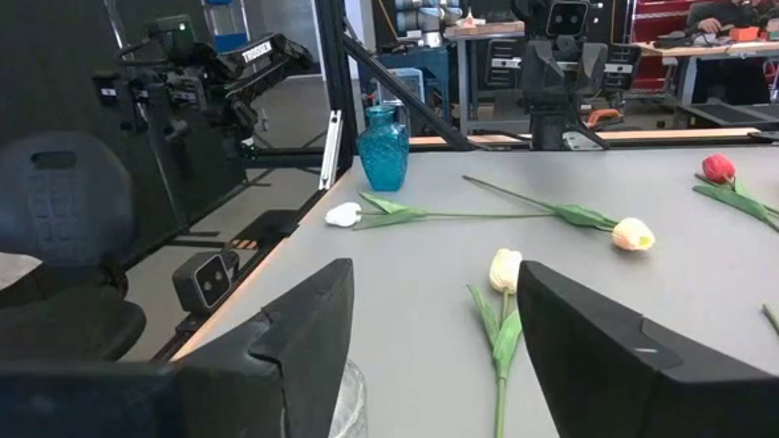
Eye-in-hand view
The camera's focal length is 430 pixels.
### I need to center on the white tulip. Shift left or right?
right

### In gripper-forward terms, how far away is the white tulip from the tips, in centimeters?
25.9 cm

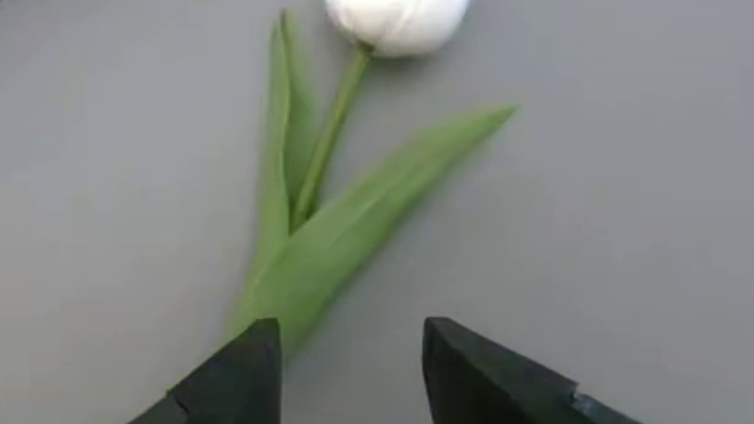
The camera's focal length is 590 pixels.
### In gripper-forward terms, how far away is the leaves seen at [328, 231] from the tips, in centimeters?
3.1 cm

